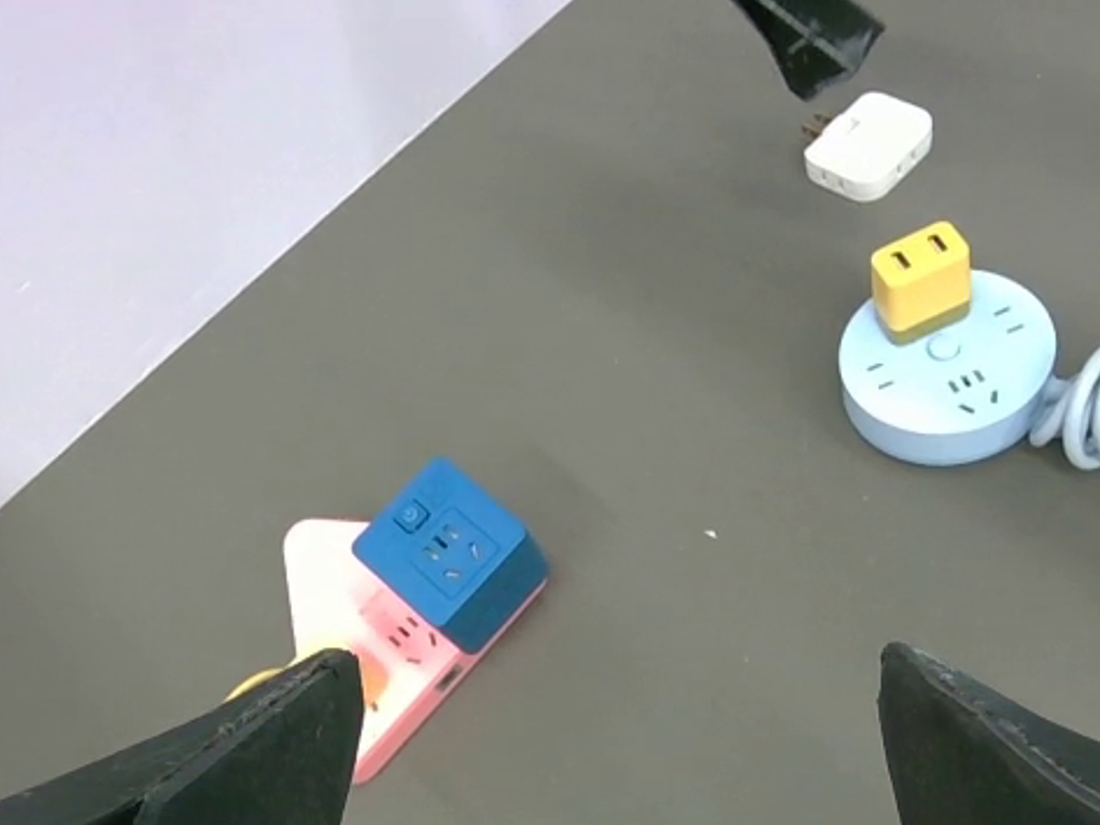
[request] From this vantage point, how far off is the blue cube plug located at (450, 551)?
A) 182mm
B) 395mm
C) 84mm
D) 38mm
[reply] B)
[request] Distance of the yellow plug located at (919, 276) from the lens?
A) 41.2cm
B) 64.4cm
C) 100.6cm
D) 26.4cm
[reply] A)
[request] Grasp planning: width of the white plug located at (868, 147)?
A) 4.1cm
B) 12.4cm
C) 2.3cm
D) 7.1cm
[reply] D)
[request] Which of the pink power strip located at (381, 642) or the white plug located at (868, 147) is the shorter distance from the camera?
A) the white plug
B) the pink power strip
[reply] B)
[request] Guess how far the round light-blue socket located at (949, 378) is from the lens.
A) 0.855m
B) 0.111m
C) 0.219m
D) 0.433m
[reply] D)
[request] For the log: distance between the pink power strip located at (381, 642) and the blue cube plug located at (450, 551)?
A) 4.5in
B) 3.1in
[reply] B)
